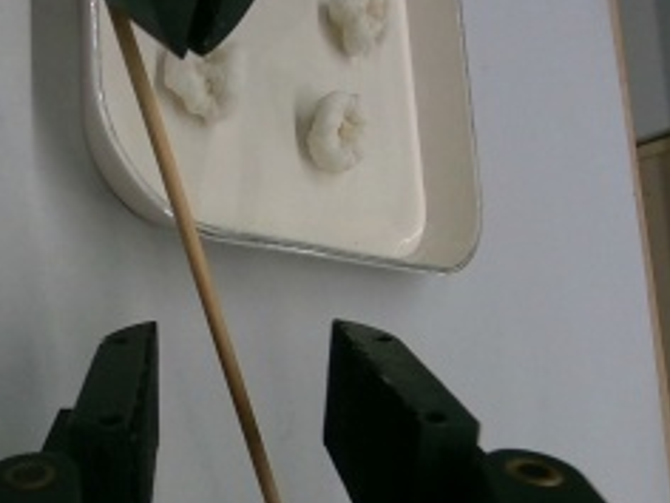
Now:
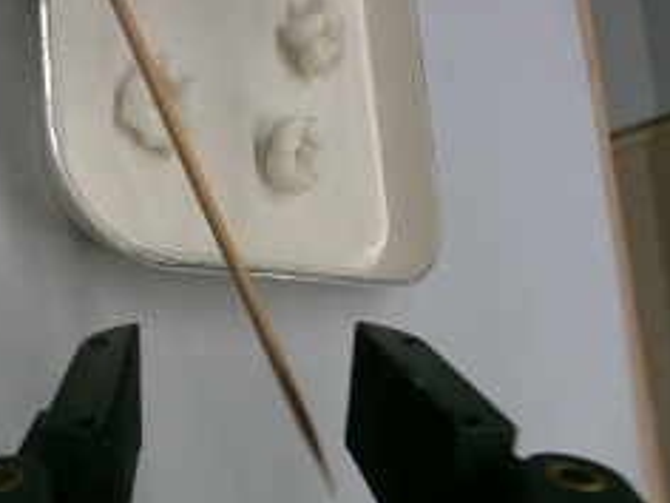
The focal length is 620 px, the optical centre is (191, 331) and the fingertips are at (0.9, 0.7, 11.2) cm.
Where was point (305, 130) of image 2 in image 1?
[349, 107]
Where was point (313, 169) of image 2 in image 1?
[355, 147]
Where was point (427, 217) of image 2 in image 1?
[466, 205]
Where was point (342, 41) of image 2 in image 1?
[385, 18]
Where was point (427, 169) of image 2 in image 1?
[468, 154]
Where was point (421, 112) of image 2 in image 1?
[463, 96]
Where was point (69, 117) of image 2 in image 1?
[112, 75]
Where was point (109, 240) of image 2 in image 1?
[153, 205]
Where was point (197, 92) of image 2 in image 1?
[243, 58]
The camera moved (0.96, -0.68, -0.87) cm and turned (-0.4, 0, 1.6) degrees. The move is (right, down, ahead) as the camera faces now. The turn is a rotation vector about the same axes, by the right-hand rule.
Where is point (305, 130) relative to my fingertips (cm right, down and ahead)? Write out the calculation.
Same point in image 1: (349, 107)
Lens distortion: small
Without the rotation = (349, 107) rotated by (0.4, 0, -1.6) degrees = (343, 98)
Parallax in x = 343 - 305 = 38 px
Pixels from centre = 343 - 191 = 152 px
Depth = (focal length * move right - pixels from centre * move ahead) / parallax = (620 * 0.96 - 152 * (-0.87)) / 38 = (595.2 - (-132.24)) / 38 = 727.44 / 38 = 19.1 cm
Right of the camera = (x - centre x) * depth / focal length = (305 - 191) * 19.1 / 620 = 3.5 cm
Down from the camera = (y - centre y) * depth / focal length = (130 - 331) * 19.1 / 620 = -6.2 cm
Offset = (right, down, depth) - fingertips = (3.5, -6.2, 19.1) - (0.9, 0.7, 11.2) = (2.6, -6.9, 7.9) cm
Between the fingers? no
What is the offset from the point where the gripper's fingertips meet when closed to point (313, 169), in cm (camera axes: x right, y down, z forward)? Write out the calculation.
Same point in image 1: (355, 147)
Lens distortion: small
Without the rotation = (355, 147) rotated by (0.4, 0, -1.6) degrees = (350, 138)
Parallax in x = 350 - 313 = 37 px
Pixels from centre = 350 - 191 = 159 px
Depth = (focal length * move right - pixels from centre * move ahead) / parallax = (620 * 0.96 - 159 * (-0.87)) / 37 = (595.2 - (-138.33)) / 37 = 733.53 / 37 = 19.8 cm
Right of the camera = (x - centre x) * depth / focal length = (313 - 191) * 19.8 / 620 = 3.9 cm
Down from the camera = (y - centre y) * depth / focal length = (169 - 331) * 19.8 / 620 = -5.2 cm
Offset = (right, down, depth) - fingertips = (3.9, -5.2, 19.8) - (0.9, 0.7, 11.2) = (3.0, -5.9, 8.6) cm
Between the fingers? no
